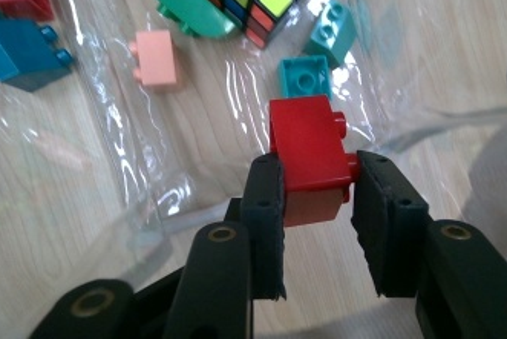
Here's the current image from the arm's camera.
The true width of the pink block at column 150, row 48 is 2.0 centimeters.
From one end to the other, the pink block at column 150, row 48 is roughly 3.1 centimeters.
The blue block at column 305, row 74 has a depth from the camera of 22.6 centimeters.
